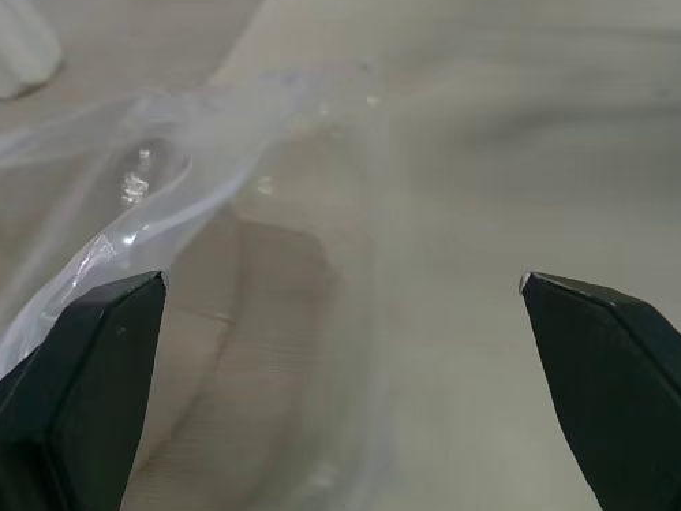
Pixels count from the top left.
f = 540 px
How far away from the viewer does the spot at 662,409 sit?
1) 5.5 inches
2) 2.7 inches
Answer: 2)
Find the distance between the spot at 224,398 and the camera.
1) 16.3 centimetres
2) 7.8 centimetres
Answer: 1)
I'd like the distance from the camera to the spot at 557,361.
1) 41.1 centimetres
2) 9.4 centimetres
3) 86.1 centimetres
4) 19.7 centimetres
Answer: 2)
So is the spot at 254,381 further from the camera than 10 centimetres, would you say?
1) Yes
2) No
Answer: 1)
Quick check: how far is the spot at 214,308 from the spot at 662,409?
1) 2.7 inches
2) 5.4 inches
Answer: 2)
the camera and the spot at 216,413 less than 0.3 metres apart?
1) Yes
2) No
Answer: 1)
